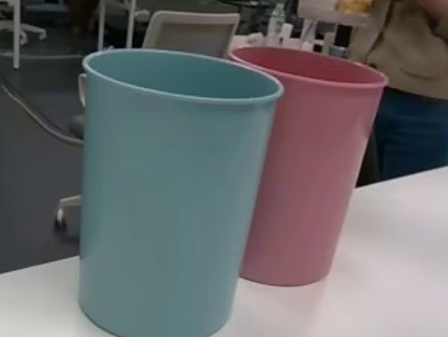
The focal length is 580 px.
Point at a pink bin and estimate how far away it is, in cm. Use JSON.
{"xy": [320, 128], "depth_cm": 49.5}
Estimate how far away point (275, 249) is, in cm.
55.6
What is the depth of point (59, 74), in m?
4.388
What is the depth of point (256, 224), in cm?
55.1
